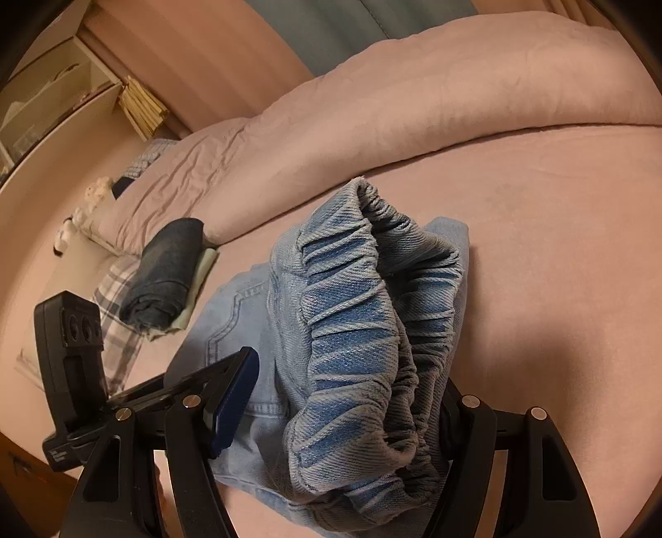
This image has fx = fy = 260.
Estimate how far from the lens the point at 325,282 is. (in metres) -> 0.080
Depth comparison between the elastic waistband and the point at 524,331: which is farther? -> point at 524,331
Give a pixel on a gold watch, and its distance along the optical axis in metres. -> Gold watch not visible.
